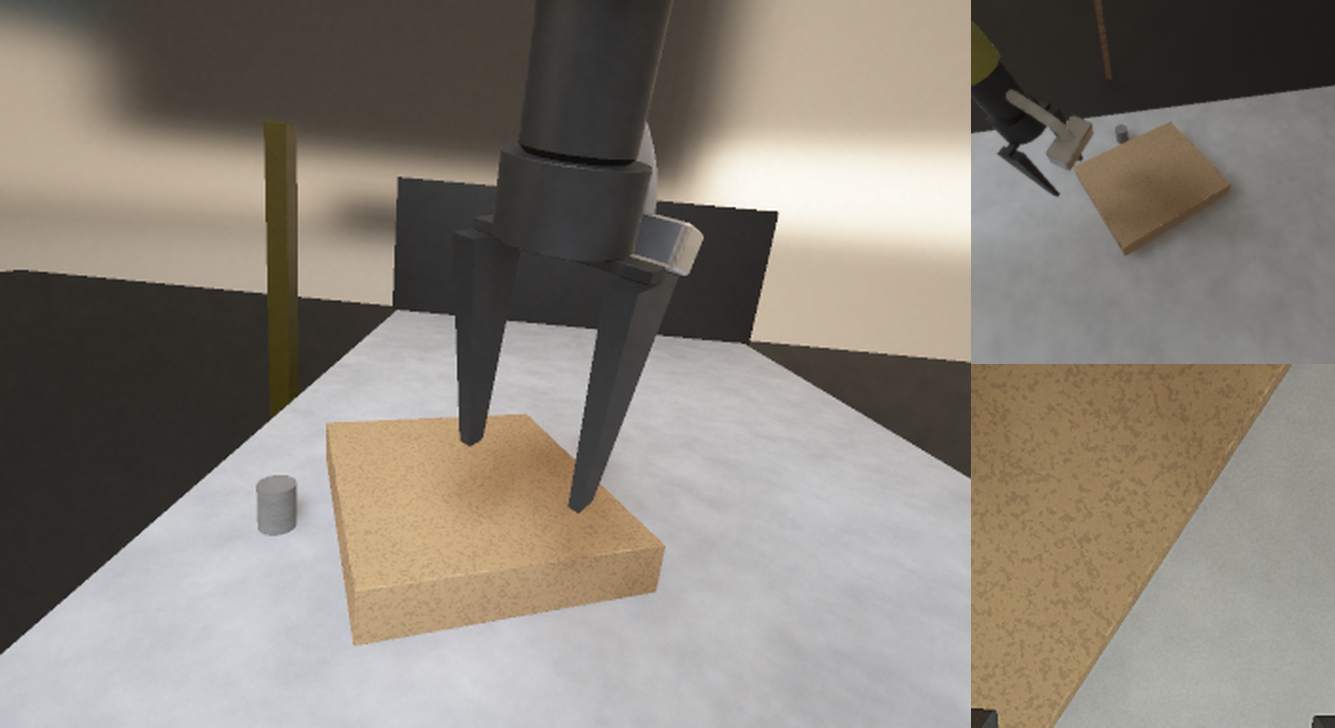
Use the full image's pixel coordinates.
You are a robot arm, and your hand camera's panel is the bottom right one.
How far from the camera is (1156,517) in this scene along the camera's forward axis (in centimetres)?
19.8

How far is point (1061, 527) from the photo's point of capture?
0.20 meters

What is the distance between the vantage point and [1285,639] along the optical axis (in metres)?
0.23

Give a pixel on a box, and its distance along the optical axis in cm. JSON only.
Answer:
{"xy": [975, 451], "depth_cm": 20.6}

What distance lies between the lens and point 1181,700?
244 millimetres

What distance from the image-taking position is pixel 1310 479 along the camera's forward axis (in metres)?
0.23
